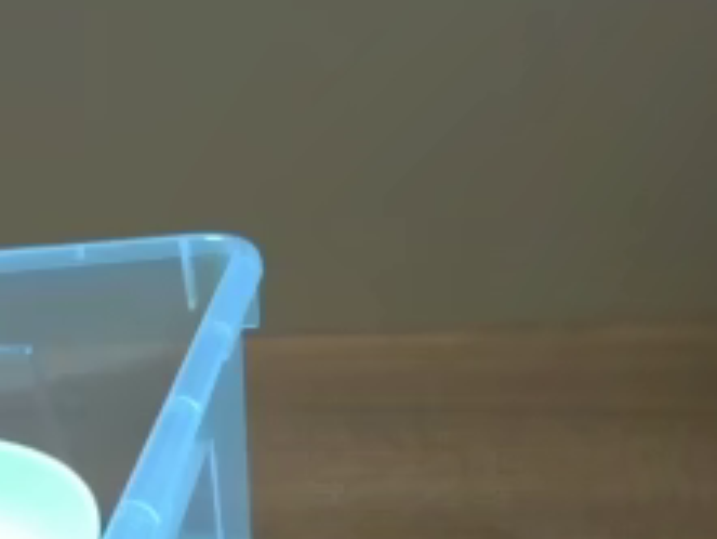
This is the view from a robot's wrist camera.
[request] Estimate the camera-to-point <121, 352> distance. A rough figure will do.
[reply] 41 cm
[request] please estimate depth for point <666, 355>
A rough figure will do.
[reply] 58 cm
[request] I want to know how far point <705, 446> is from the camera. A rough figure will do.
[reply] 49 cm
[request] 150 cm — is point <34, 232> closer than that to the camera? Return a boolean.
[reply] true
